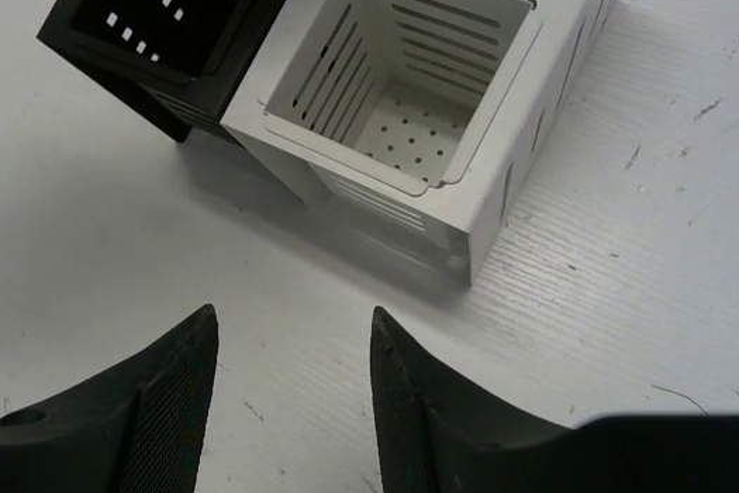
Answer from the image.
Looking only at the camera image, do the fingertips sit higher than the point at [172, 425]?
yes

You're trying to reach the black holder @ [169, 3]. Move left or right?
left

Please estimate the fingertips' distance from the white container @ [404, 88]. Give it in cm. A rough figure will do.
20cm

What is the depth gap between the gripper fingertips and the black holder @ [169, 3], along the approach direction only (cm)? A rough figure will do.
22cm

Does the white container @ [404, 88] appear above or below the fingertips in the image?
above

